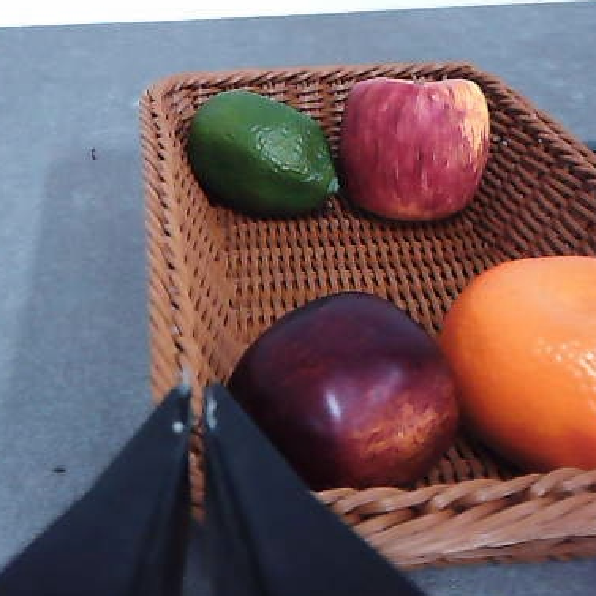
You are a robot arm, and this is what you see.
With the gripper opened to 90 millimetres, will the green avocado fit between the fingers? Yes or no?
Answer: yes
So how long's the green avocado? Report lengths in mm.
Answer: 83 millimetres.
Depth-wise, which is further back, the dark red apple or the green avocado?
Answer: The green avocado is further.
Roughly how far is the green avocado at (x=261, y=152) from the dark red apple at (x=348, y=388) in the actual scene? Report lengths in mm.
Answer: Best guess: 171 millimetres.
